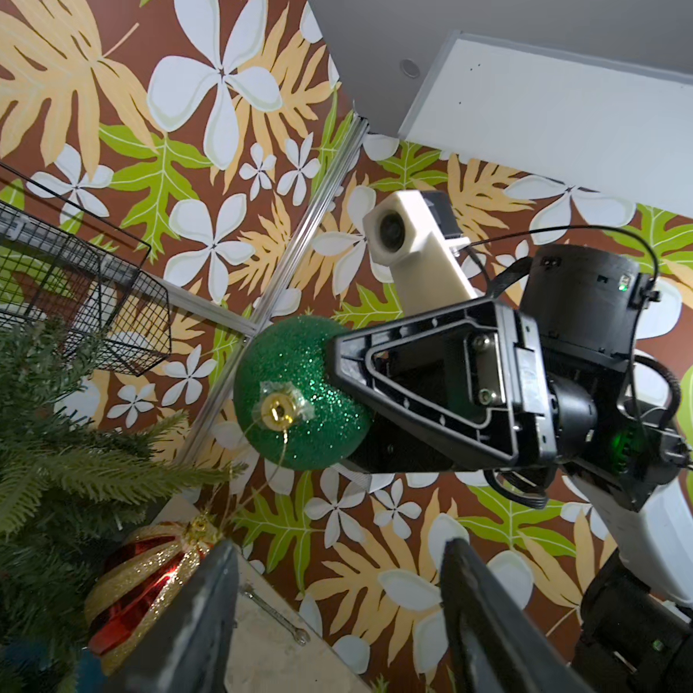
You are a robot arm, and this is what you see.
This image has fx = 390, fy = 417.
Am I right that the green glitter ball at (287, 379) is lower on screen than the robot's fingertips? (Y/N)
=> N.
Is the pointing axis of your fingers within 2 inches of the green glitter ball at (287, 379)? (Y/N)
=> Y.
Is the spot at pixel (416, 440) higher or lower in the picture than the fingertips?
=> Higher.
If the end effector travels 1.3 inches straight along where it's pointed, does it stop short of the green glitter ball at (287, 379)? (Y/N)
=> Y.
